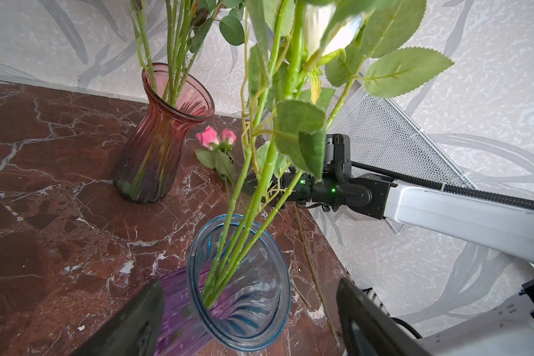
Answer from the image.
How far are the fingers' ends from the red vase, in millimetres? Approx. 299 millimetres
